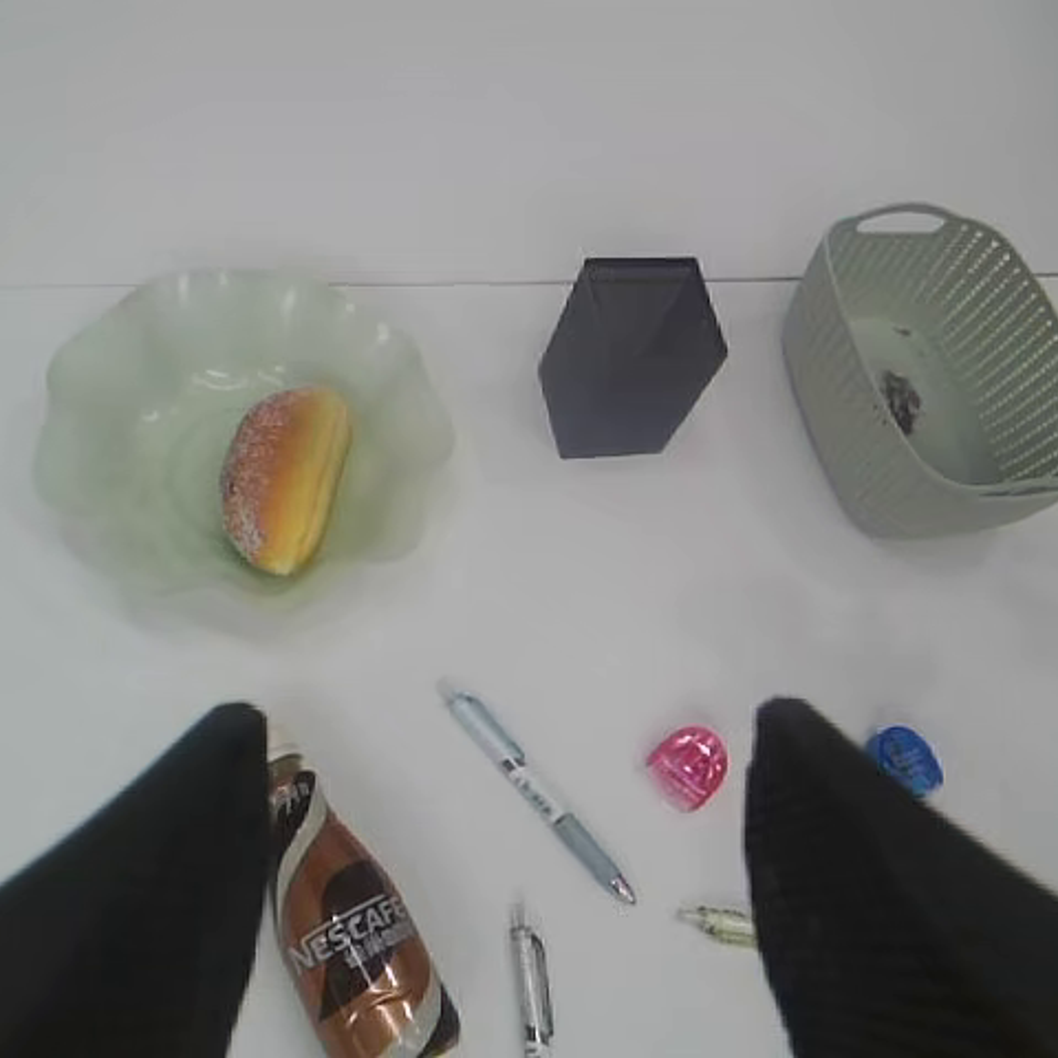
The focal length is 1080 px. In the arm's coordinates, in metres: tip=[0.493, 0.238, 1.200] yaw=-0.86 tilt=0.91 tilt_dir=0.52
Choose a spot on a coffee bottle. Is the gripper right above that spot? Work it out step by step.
Coffee bottle: pixel (373, 997)
Spot straight below the gripper: (268, 1029)
Error right in the image ≈ 0.040 m
Error up in the image ≈ 0.009 m
Image right, in the arm's axes = (cos(yaw), sin(yaw)) = (cos(-0.86), sin(-0.86)) = (0.652, -0.758)
Image up, in the arm's axes = (-sin(yaw), cos(yaw)) = (0.758, 0.652)
Move = error right * image right + error up * image up = 0.040 * (0.652, -0.758) + 0.009 * (0.758, 0.652) = (0.033, -0.024) m
New position = tip + move = (0.493, 0.238) + (0.033, -0.024) = (0.526, 0.214) m
Distance to move = sqrt(0.033^2 + (-0.024)^2) = 0.041 m
Lined up (within 0.02 m)? 0.041 >= 0.02, so no
